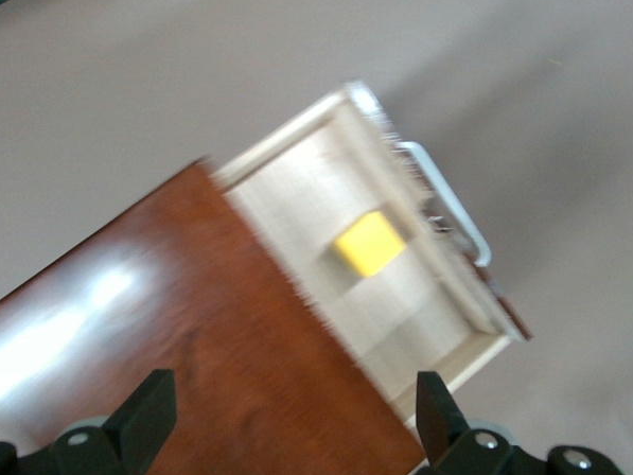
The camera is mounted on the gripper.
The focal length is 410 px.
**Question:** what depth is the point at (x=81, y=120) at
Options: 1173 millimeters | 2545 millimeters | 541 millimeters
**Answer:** 541 millimeters

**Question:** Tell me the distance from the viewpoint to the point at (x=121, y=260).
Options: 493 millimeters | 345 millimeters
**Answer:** 345 millimeters

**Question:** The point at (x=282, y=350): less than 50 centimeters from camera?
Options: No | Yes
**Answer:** Yes

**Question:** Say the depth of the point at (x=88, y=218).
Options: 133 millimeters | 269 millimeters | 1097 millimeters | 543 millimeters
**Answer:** 543 millimeters

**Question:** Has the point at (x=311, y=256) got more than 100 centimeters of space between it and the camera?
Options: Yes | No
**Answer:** No

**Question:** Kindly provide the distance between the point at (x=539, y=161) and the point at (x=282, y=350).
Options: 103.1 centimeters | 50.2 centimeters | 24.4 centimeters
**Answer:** 50.2 centimeters

